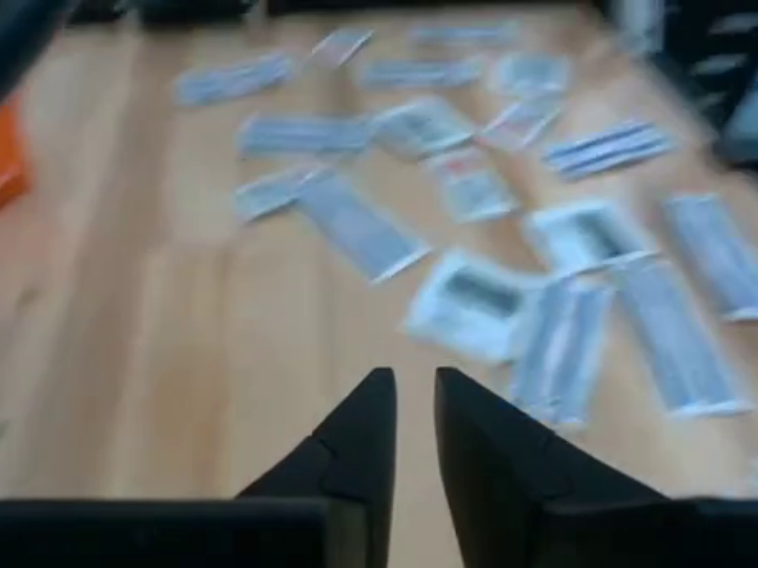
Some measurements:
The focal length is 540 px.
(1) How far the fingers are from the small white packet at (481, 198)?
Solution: 9.1 inches
